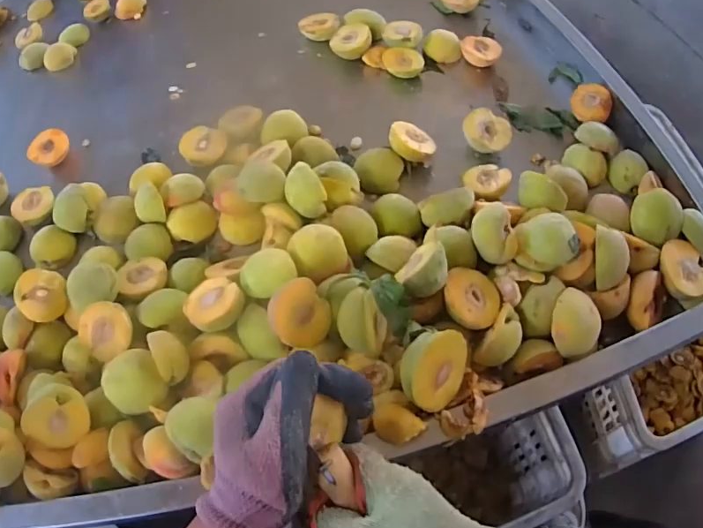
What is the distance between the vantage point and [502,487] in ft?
2.54

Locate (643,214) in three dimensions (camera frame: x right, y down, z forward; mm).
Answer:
(316, -52, 516)

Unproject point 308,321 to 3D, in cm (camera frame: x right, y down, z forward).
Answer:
(-3.5, 4.7, 44.4)

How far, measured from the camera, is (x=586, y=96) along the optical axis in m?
0.62

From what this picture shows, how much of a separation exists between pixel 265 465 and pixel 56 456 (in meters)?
0.26

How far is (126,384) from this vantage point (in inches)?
16.67

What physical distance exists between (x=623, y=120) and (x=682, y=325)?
0.29 meters

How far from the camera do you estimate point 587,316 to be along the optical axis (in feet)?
1.46

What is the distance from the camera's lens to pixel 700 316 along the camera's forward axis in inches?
17.32

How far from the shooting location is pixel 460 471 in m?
0.77

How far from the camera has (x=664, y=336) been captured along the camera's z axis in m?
0.43

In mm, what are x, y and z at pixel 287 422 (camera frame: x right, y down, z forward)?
(-34, 89, 292)

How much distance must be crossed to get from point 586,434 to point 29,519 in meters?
0.73

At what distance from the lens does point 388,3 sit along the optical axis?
79.7cm

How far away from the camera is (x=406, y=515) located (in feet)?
0.95
